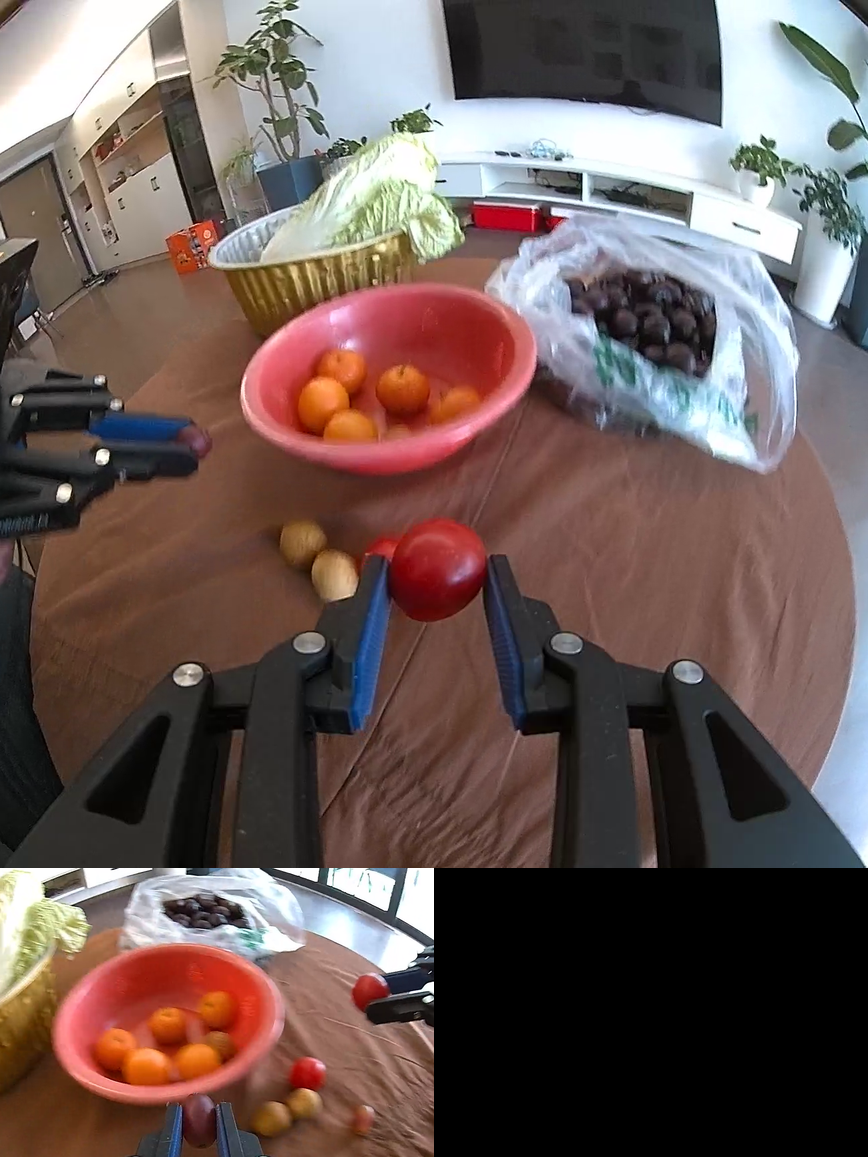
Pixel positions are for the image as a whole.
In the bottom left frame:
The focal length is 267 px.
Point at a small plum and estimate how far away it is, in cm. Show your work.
Position in the image: (199, 1120)
Edge pixels: (200, 1093), (200, 1148)
Size in pixels = 1148 − 1093 = 55 px
Physical size ≈ 2.5 cm
Distance from the camera = focal length × physical size / size in pixels = 267 × 2.5 / 55 = 12.1 cm
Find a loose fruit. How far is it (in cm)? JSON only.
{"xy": [271, 1118], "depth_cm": 18.6}
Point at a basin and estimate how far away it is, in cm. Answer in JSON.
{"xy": [129, 983], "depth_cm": 28.1}
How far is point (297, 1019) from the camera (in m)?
0.28
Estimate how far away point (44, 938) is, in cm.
21.6
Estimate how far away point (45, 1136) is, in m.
0.20
